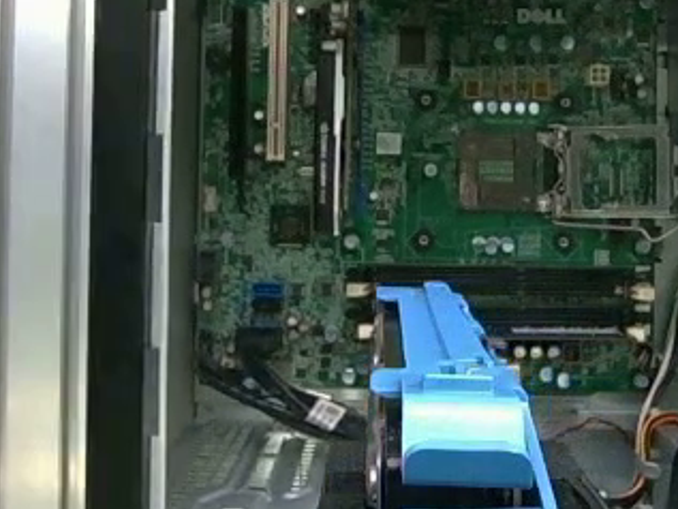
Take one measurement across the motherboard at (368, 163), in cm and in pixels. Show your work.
Physical size ~ 24.2 cm
Edges: (204, 158), (670, 173)
Size in pixels = sqrt((670 - 204)**2 + (173 - 158)**2) = 466 px
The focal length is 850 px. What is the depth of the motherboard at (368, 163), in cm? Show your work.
Depth = focal length * physical size / size in pixels = 850 * 24.2 / 466 = 44.1 cm
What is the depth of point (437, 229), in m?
0.454
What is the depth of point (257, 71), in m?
0.452
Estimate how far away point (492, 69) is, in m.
0.456
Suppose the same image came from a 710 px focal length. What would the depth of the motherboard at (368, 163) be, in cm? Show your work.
Depth = focal length * physical size / size in pixels = 710 * 24.2 / 466 = 36.9 cm
